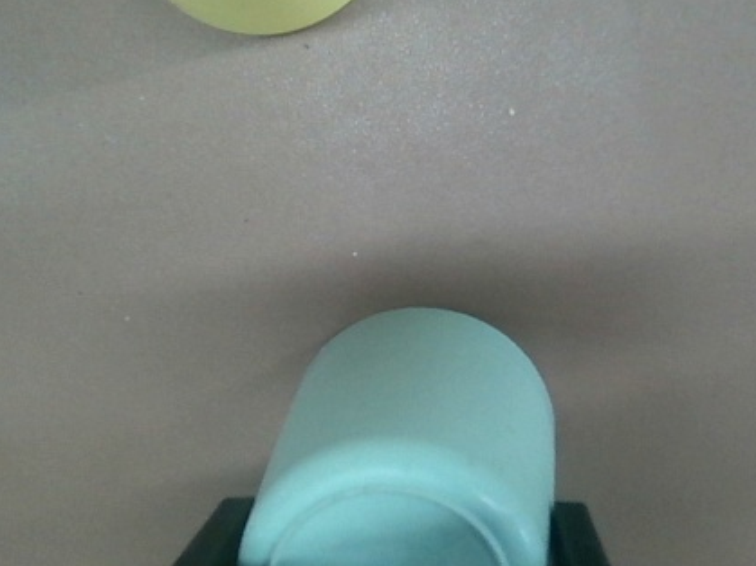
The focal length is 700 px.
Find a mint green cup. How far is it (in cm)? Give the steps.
Position in the image: (392, 552)
Edges: (256, 499), (548, 521)
Span in pixels = sqrt((548 - 256)^2 + (521 - 499)^2) = 293 px
Physical span ≈ 5.4 cm
Depth = focal length * physical span / span in pixels = 700 * 5.4 / 293 = 12.9 cm
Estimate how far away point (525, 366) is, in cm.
19.0
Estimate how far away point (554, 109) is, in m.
0.19
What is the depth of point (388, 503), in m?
0.12
